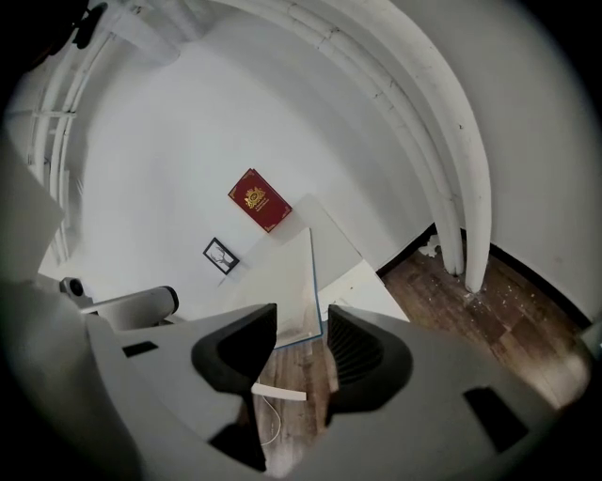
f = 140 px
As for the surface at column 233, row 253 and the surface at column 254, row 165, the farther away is the surface at column 233, row 253.
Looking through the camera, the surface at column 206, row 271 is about 81 cm away.
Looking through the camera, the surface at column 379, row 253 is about 78 cm away.
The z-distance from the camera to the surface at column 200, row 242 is 74 cm.
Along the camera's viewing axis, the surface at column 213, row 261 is 78 cm out.
